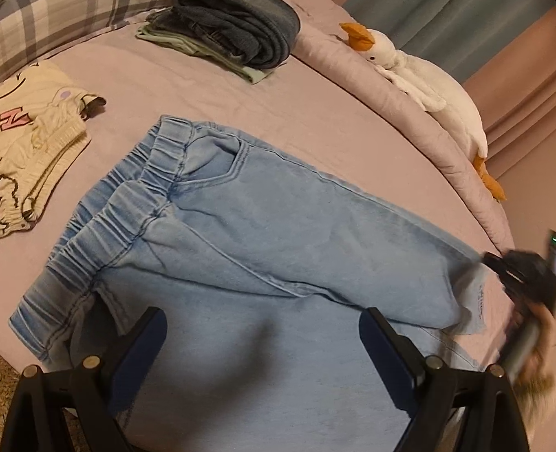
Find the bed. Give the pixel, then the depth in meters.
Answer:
[326, 109], 0.419 meters

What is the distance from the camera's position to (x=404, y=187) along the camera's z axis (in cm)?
43.0

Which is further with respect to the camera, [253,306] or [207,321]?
[253,306]

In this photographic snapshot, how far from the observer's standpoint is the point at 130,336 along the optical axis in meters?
0.074

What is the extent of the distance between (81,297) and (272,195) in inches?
6.22

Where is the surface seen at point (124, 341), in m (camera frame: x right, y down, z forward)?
(-0.056, 0.041, 0.071)

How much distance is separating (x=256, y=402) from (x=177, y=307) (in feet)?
0.305

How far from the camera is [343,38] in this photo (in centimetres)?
61.0

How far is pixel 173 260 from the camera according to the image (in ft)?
0.502

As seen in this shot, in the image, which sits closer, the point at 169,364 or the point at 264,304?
the point at 169,364

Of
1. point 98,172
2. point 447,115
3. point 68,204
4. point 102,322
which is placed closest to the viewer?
point 102,322

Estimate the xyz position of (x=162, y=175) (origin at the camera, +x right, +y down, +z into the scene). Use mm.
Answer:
(-82, -37, 163)

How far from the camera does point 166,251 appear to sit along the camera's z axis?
15.0cm

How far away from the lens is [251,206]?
0.188 m

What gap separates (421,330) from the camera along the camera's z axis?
269 mm

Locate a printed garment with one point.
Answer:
(0, 166)

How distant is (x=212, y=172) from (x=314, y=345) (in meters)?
0.163

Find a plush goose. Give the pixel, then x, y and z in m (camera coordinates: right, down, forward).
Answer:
[428,93], at (0.492, -0.436, 0.620)

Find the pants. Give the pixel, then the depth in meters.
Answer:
(248, 268), 0.179 meters

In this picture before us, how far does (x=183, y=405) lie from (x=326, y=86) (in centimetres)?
58.7

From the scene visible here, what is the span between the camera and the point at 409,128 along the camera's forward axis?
551mm
